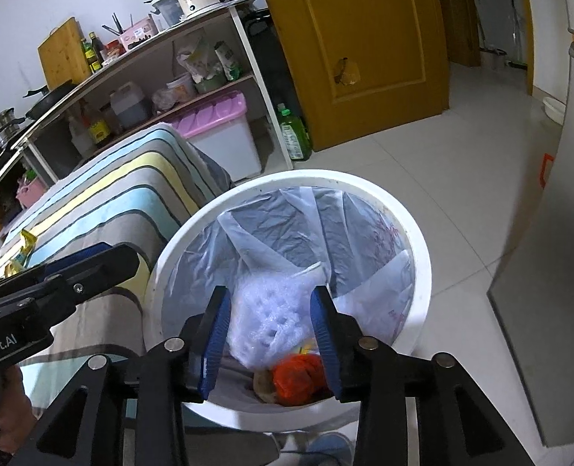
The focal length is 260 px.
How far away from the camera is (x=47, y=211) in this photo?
368 millimetres

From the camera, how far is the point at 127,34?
2.208 ft

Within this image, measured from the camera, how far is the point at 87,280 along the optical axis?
0.323ft

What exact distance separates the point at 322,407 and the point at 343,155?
1085 mm

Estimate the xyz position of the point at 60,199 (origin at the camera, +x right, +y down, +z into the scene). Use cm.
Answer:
(-44.7, -6.6, 37.8)

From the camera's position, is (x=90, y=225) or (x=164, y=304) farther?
(x=90, y=225)

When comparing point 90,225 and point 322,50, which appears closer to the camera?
point 90,225

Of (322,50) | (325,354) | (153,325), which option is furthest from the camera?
(322,50)

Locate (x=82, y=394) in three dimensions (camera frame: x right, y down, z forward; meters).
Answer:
(-0.058, 0.048, 0.048)

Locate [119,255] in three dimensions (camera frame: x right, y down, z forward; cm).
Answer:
(-8.6, 1.2, 11.5)

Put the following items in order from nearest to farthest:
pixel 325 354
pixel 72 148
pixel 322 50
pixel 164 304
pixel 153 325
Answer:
pixel 325 354, pixel 153 325, pixel 164 304, pixel 322 50, pixel 72 148

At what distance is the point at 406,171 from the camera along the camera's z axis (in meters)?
0.93

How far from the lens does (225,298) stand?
11.0cm

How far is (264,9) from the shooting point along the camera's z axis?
0.88 m

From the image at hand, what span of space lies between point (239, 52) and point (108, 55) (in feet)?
2.14

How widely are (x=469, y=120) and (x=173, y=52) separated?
1569 mm

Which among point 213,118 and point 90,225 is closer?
point 90,225

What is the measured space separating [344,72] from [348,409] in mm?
1113

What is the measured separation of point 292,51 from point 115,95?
0.83 meters

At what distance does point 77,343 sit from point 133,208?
0.16 m

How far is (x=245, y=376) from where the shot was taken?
0.25 metres

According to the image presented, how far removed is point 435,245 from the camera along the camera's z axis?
2.281 feet

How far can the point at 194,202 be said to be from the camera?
41.5 centimetres
